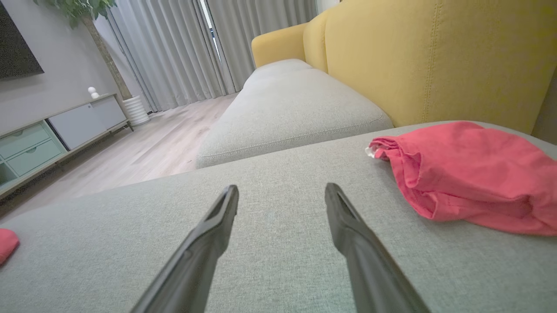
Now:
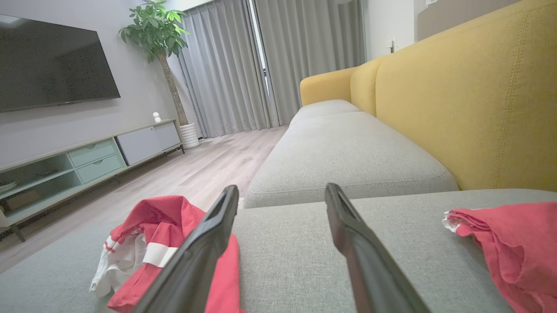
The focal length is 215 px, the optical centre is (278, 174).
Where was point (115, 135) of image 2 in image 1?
[45, 118]
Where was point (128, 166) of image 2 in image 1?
[69, 151]
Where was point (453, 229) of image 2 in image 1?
[373, 155]
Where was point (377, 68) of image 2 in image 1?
[325, 21]
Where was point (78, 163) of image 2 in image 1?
[8, 153]
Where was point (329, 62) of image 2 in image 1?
[280, 19]
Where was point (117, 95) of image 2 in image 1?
[40, 71]
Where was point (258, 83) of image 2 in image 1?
[206, 45]
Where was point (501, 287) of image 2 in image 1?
[406, 193]
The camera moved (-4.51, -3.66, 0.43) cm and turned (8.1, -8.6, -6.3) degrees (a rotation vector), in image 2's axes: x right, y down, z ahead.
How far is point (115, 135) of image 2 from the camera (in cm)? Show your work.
In image 1: (45, 118)
Lens distortion: too large to triangulate
Depth by eye ≈ 201.0 cm
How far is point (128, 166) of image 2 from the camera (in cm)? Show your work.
In image 1: (69, 151)
Lens distortion: too large to triangulate
Depth by eye ≈ 212.0 cm
